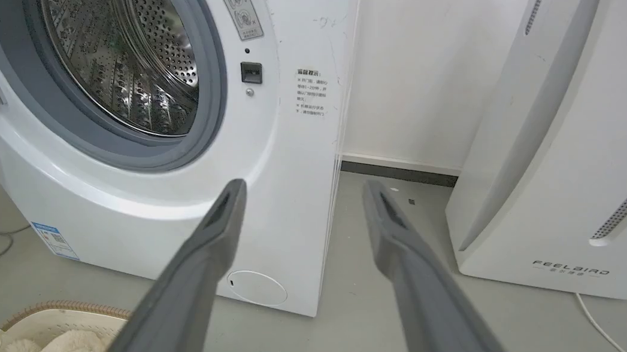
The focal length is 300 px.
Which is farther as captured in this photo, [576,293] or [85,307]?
[576,293]

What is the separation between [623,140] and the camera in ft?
1.361

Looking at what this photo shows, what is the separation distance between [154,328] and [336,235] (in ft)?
2.376

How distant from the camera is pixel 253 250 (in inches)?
18.41

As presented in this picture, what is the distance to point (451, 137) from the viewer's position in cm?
85.3

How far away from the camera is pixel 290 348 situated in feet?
1.805

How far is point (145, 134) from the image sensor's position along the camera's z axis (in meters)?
0.501

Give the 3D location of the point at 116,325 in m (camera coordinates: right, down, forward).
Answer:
(-0.302, 0.230, 0.433)

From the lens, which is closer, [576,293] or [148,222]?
[148,222]

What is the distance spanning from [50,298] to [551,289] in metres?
1.099

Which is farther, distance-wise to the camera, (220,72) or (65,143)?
(65,143)

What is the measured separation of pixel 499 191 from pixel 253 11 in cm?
53.3

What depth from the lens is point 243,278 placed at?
0.529 metres

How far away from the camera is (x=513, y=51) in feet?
1.752

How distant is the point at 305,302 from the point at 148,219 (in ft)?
1.016

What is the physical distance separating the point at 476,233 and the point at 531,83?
322mm

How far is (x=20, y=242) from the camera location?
0.694 m

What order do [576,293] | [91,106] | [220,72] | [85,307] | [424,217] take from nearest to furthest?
[220,72]
[85,307]
[91,106]
[576,293]
[424,217]

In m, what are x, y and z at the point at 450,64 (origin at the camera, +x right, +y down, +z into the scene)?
(0.338, -0.277, 0.737)

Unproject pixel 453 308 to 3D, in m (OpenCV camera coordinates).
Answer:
(0.031, 0.029, 0.067)

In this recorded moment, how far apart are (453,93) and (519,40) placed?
26.1 cm

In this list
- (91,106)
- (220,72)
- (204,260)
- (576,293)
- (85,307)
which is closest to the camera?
(204,260)

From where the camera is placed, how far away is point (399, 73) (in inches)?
30.69
